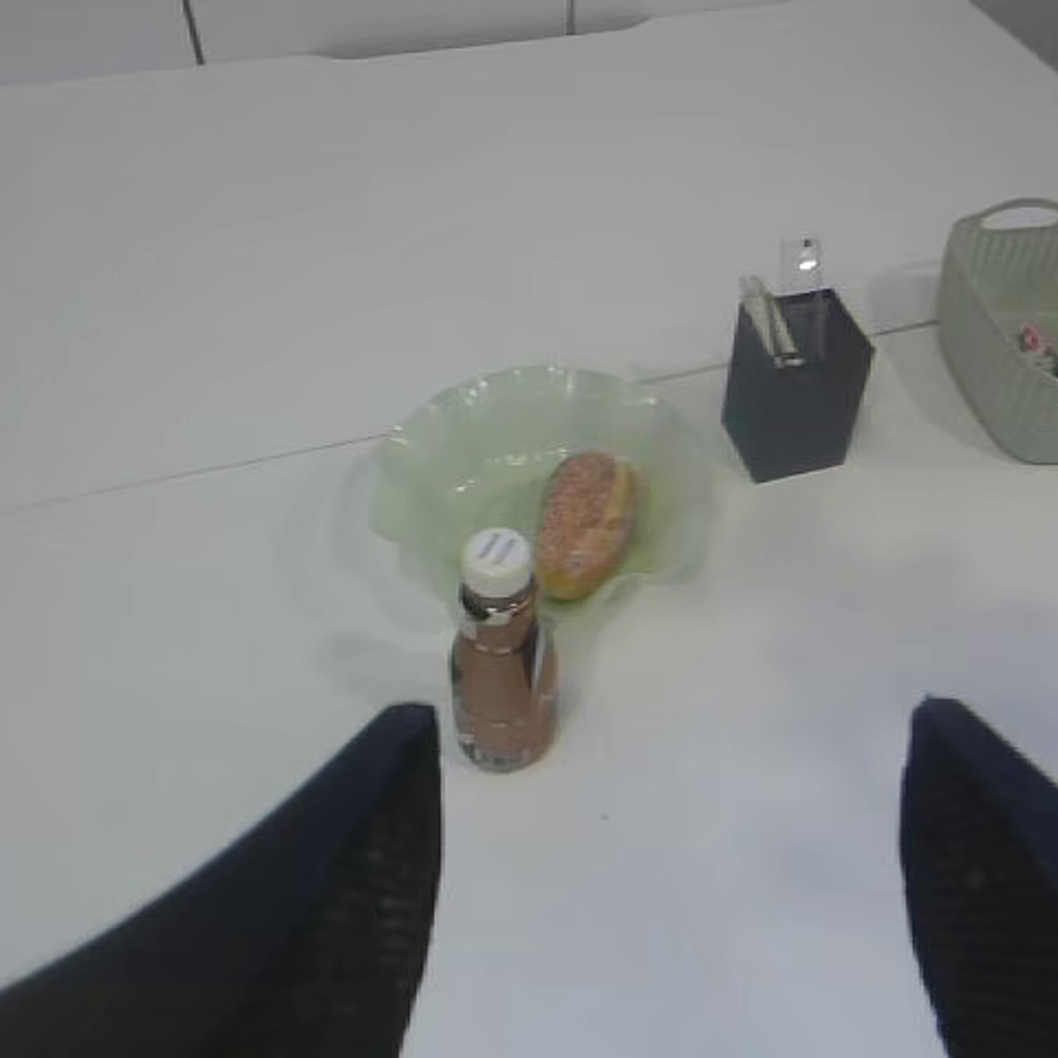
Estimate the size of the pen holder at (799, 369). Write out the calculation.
Physical span ≈ 13.0 cm
Edge pixels: (781, 476), (813, 292)
Span in pixels = √((813 - 781)² + (476 - 292)²) = 187 px
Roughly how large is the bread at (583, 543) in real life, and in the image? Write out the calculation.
Physical span ≈ 9.6 cm
Edge pixels: (574, 600), (598, 452)
Span in pixels = √((598 - 574)² + (600 - 452)²) = 150 px
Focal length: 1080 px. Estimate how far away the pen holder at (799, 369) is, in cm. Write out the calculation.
Distance = focal length · physical span / span in pixels = 1080 · 13.0 / 187 = 75.1 cm
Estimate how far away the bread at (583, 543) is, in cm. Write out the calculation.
Distance = focal length · physical span / span in pixels = 1080 · 9.6 / 150 = 69.1 cm
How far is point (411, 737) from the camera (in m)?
0.106
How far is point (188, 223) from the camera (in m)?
0.943
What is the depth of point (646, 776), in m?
0.611
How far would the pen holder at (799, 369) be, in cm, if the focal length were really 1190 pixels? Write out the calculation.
Distance = focal length · physical span / span in pixels = 1190 · 13.0 / 187 = 82.7 cm
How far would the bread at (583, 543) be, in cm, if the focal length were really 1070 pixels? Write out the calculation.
Distance = focal length · physical span / span in pixels = 1070 · 9.6 / 150 = 68.5 cm
